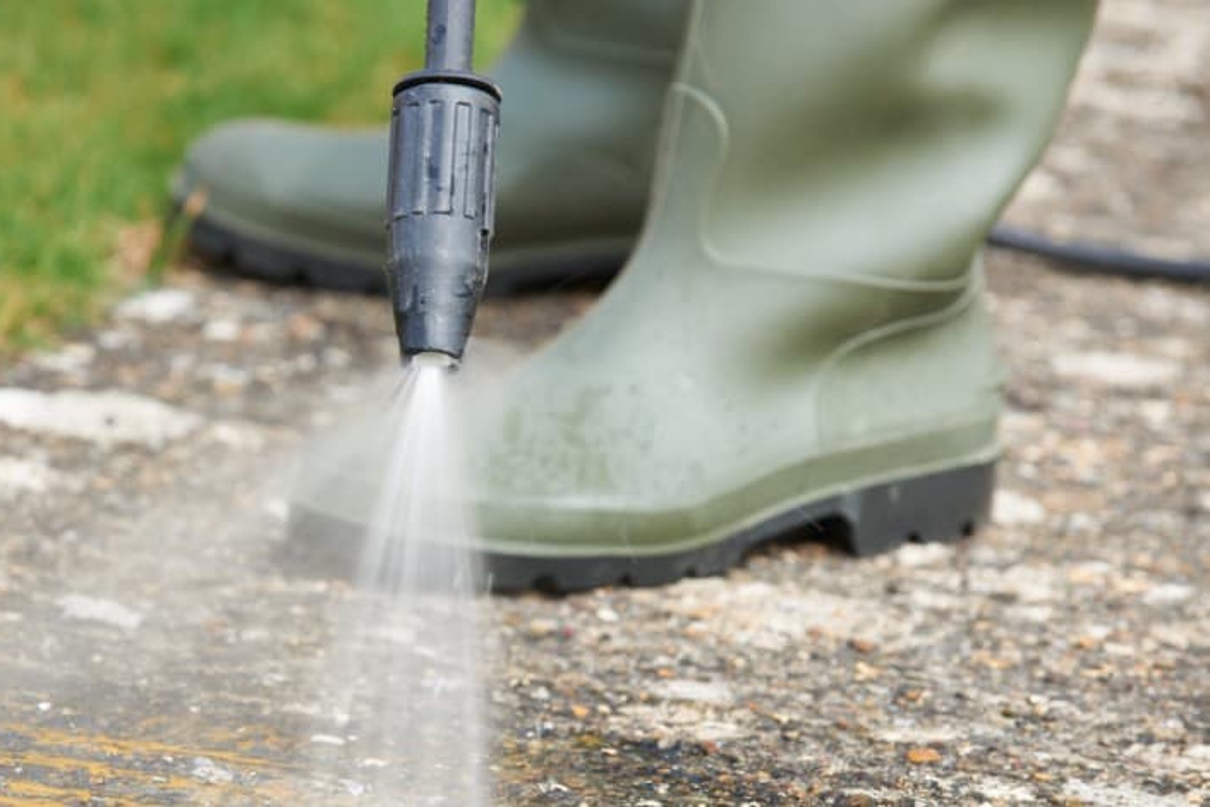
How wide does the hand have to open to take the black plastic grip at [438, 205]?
0.04 meters
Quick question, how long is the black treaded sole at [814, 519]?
0.32 meters
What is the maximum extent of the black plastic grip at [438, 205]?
0.10 meters
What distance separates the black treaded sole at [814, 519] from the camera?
1.36 meters
